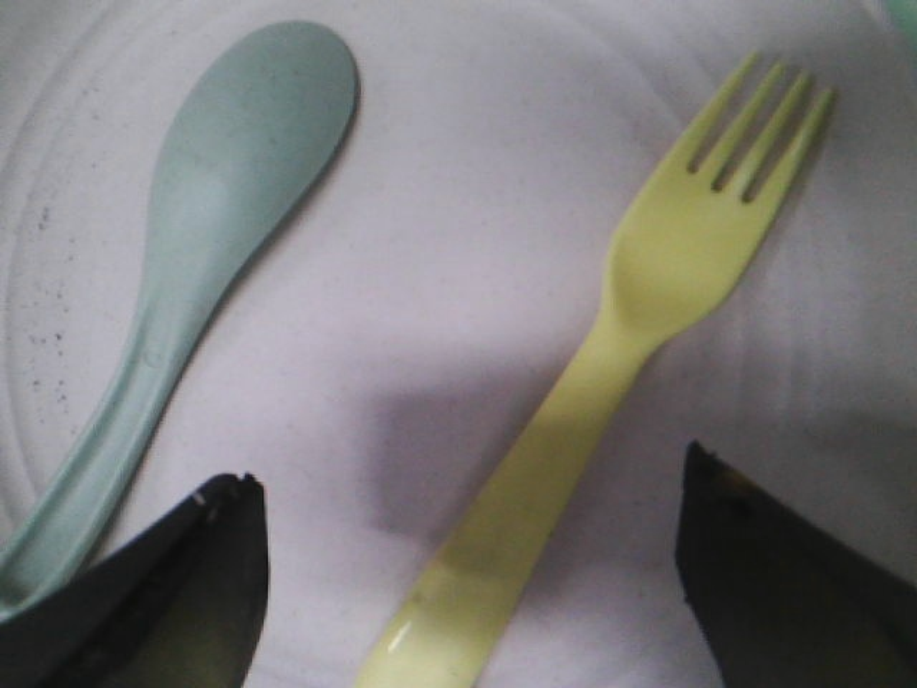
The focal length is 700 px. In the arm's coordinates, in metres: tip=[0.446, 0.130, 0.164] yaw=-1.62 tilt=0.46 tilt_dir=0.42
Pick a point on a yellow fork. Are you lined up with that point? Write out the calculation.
Yellow fork: at (689, 235)
Going straight down, the gripper lands at: (504, 487)
Error right in the picture: about 0.039 m
Error up in the picture: about 0.050 m
Picture right, in the arm's axes = (cos(yaw), sin(yaw)) = (cos(-1.62), sin(-1.62)) = (-0.049, -0.999)
Picture up, in the arm's axes = (-sin(yaw), cos(yaw)) = (0.999, -0.049)
Move = error right * picture right + error up * picture up = 0.039 * (-0.049, -0.999) + 0.050 * (0.999, -0.049) = (0.048, -0.041) m
Goal = tip + move = (0.446, 0.130) + (0.048, -0.041) = (0.494, 0.089) m
Distance to move = sqrt(0.048^2 + (-0.041)^2) = 0.063 m
Lined up (within 0.02 m)? 0.063 >= 0.02, so no
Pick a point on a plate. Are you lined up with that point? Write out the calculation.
Plate: at (367, 373)
Going straight down, the gripper lands at: (504, 487)
Error right in the picture: about -0.031 m
Error up in the picture: about 0.024 m
Picture right, in the arm's axes = (cos(yaw), sin(yaw)) = (cos(-1.62), sin(-1.62)) = (-0.049, -0.999)
Picture up, in the arm's axes = (-sin(yaw), cos(yaw)) = (0.999, -0.049)
Move = error right * picture right + error up * picture up = -0.031 * (-0.049, -0.999) + 0.024 * (0.999, -0.049) = (0.025, 0.030) m
Goal = tip + move = (0.446, 0.130) + (0.025, 0.030) = (0.471, 0.160) m
Distance to move = sqrt(0.025^2 + 0.030^2) = 0.039 m
Lined up (within 0.02 m)? 0.039 >= 0.02, so no
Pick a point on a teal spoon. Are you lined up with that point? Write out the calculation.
Teal spoon: at (262, 122)
Going straight down, the gripper lands at: (504, 487)
Error right in the picture: about -0.046 m
Error up in the picture: about 0.077 m
Picture right, in the arm's axes = (cos(yaw), sin(yaw)) = (cos(-1.62), sin(-1.62)) = (-0.049, -0.999)
Picture up, in the arm's axes = (-sin(yaw), cos(yaw)) = (0.999, -0.049)
Move = error right * picture right + error up * picture up = -0.046 * (-0.049, -0.999) + 0.077 * (0.999, -0.049) = (0.079, 0.042) m
Goal = tip + move = (0.446, 0.130) + (0.079, 0.042) = (0.525, 0.172) m
Distance to move = sqrt(0.079^2 + 0.042^2) = 0.089 m
Lined up (within 0.02 m)? 0.089 >= 0.02, so no
